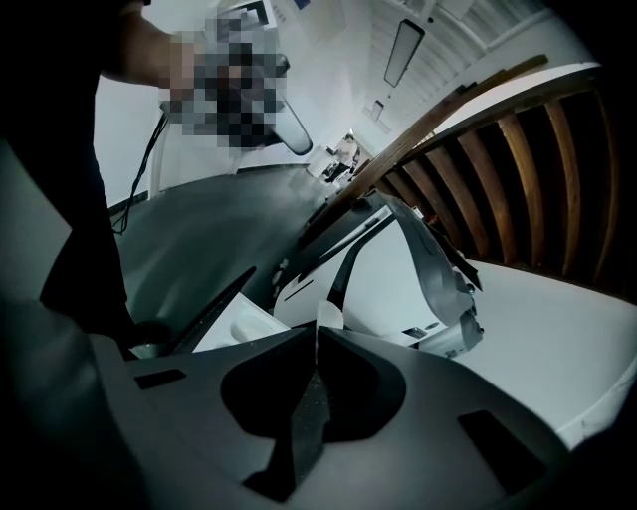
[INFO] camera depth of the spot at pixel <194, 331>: 0.15 metres
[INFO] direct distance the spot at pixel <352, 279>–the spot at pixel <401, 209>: 0.32 metres
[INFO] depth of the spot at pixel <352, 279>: 0.51 metres
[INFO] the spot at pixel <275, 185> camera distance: 2.19 metres
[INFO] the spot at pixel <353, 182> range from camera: 1.33 metres
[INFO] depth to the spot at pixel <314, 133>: 2.57 metres
